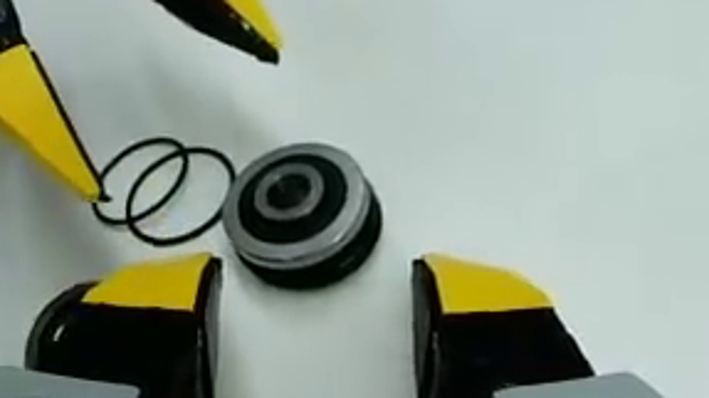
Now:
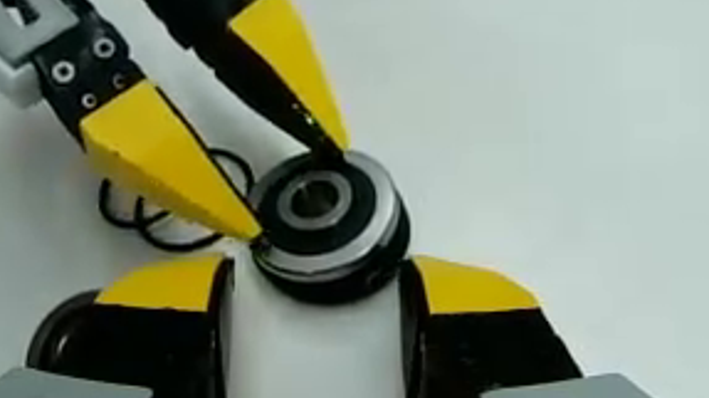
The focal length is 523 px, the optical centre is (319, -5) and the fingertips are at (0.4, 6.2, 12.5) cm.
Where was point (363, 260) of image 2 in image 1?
[336, 246]
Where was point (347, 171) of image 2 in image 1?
[318, 163]
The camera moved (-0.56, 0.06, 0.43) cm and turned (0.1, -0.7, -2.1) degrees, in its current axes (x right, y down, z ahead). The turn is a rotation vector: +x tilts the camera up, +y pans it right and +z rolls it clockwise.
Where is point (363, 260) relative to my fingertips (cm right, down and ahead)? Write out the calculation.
In image 1: (336, 246)
Lens distortion: too large to triangulate
Depth ≈ 11.4 cm
Right of the camera ≈ 1.1 cm
Down from the camera ≈ 6.4 cm
Offset = (right, down, depth) - fingertips = (1.1, 6.4, 11.4) - (0.4, 6.2, 12.5) = (0.7, 0.2, -1.1) cm
Would the fingertips close on that exact spot? yes
